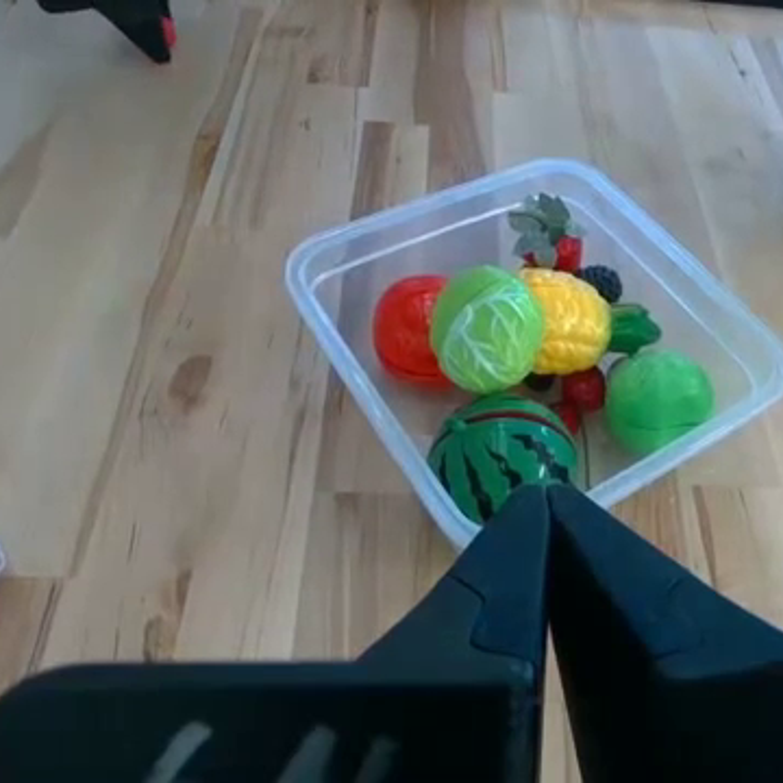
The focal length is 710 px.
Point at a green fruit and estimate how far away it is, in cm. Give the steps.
Position in the image: (488, 318)
Endpoints: (466, 387), (505, 269)
Apparent size = sqrt((505 - 466)**2 + (387 - 269)**2) = 124 px
Real size ~ 5.1 cm
Distance = focal length * real size / apparent size = 710 * 5.1 / 124 = 29.2 cm
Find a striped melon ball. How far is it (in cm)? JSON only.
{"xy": [503, 446], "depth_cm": 27.5}
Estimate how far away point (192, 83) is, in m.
0.517
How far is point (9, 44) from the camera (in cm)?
52.3
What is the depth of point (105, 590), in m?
0.292
